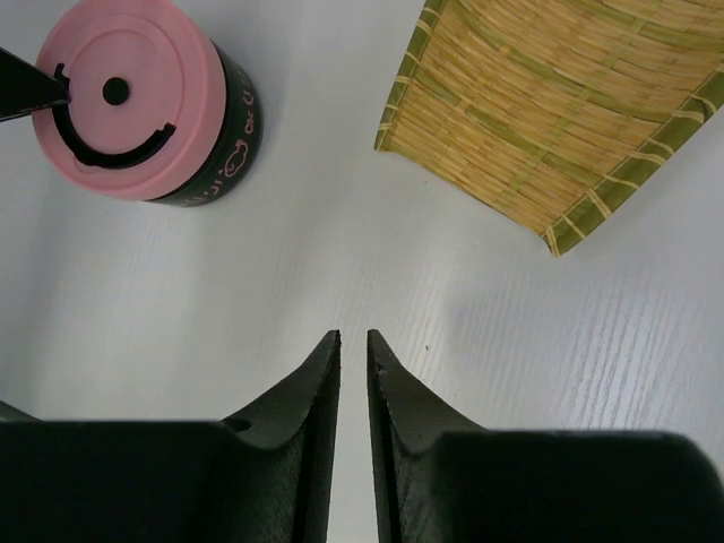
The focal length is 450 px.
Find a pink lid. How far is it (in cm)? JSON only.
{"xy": [141, 42], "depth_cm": 25.9}
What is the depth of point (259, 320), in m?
0.321
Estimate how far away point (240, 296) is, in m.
0.325
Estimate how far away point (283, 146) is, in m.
0.316
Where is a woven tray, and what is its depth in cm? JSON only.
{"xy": [546, 106], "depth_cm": 25.3}
